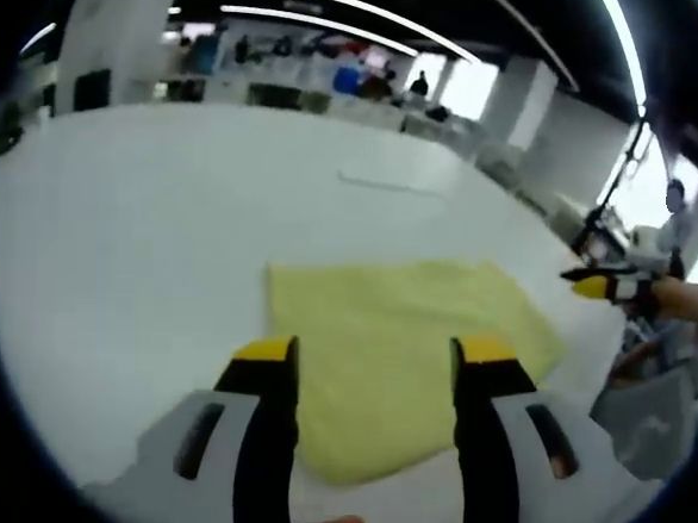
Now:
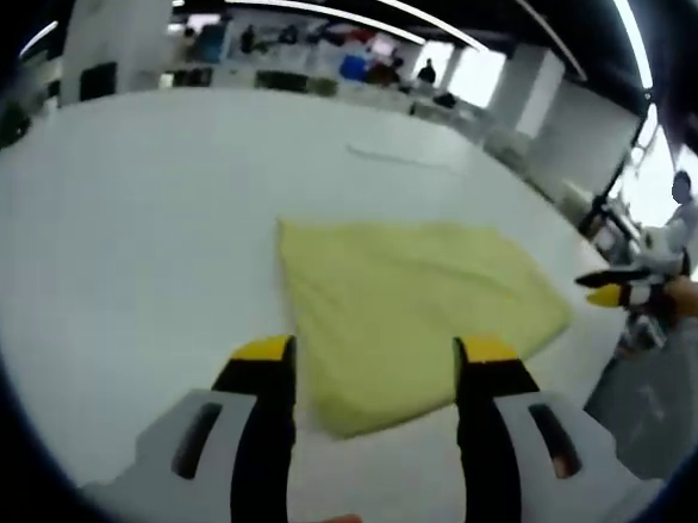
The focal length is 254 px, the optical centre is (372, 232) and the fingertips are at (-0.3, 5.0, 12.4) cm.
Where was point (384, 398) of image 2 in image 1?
[378, 449]
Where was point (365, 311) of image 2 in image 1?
[355, 365]
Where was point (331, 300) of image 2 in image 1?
[321, 355]
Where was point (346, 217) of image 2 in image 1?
[334, 259]
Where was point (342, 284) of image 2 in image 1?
[332, 336]
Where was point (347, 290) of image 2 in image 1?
[336, 343]
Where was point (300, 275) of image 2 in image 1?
[289, 328]
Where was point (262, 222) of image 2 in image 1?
[250, 261]
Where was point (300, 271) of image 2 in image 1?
[289, 323]
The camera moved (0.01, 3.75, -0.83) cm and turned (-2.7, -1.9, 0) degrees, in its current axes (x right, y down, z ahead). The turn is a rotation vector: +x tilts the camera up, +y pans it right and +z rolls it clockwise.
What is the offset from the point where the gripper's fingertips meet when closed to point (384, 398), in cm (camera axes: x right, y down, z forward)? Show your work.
Same point in image 1: (378, 449)
Lens distortion: too large to triangulate
Depth ≈ 15.1 cm
Right of the camera ≈ 0.8 cm
Down from the camera ≈ 11.7 cm
Offset = (right, down, depth) - fingertips = (0.8, 11.7, 15.1) - (-0.3, 5.0, 12.4) = (1.1, 6.7, 2.7) cm
Is that point where the fingertips would close? no
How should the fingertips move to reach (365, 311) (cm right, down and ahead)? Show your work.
Same point in image 1: (355, 365)
Lens distortion: too large to triangulate
Depth ≈ 20.7 cm
Right of the camera ≈ -0.7 cm
Down from the camera ≈ 6.7 cm
Offset = (right, down, depth) - fingertips = (-0.7, 6.7, 20.7) - (-0.3, 5.0, 12.4) = (-0.4, 1.7, 8.3) cm
Is that point where the fingertips would close? no
